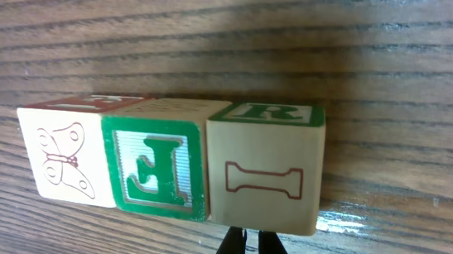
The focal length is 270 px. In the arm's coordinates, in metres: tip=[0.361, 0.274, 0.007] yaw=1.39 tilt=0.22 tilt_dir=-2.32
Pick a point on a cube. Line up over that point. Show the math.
Cube: pixel (265, 136)
Where the gripper would land: (266, 219)
Error right in the picture ≈ 0.004 m
Error up in the picture ≈ 0.042 m
Picture right, in the arm's axes = (cos(yaw), sin(yaw)) = (cos(1.39), sin(1.39)) = (0.180, 0.984)
Picture up, in the arm's axes = (-sin(yaw), cos(yaw)) = (-0.984, 0.180)
Move = error right × picture right + error up × picture up = 0.004 × (0.180, 0.984) + 0.042 × (-0.984, 0.180) = (-0.041, 0.011) m
New position = tip + move = (0.361, 0.274) + (-0.041, 0.011) = (0.320, 0.285) m
Distance to move = √((-0.041)² + 0.011²) = 0.042 m
Lined up before moving (within 0.02 m)? 0.042 ≥ 0.02, so no
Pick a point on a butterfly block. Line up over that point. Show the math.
Butterfly block: pixel (60, 122)
Where the gripper would land: (266, 219)
Error right in the picture ≈ -0.056 m
Error up in the picture ≈ 0.044 m
Picture right, in the arm's axes = (cos(yaw), sin(yaw)) = (cos(1.39), sin(1.39)) = (0.180, 0.984)
Picture up, in the arm's axes = (-sin(yaw), cos(yaw)) = (-0.984, 0.180)
Move = error right × picture right + error up × picture up = -0.056 × (0.180, 0.984) + 0.044 × (-0.984, 0.180) = (-0.053, -0.047) m
New position = tip + move = (0.361, 0.274) + (-0.053, -0.047) = (0.308, 0.227) m
Distance to move = √((-0.053)² + (-0.047)²) = 0.071 m
Lined up before moving (within 0.02 m)? 0.071 ≥ 0.02, so no
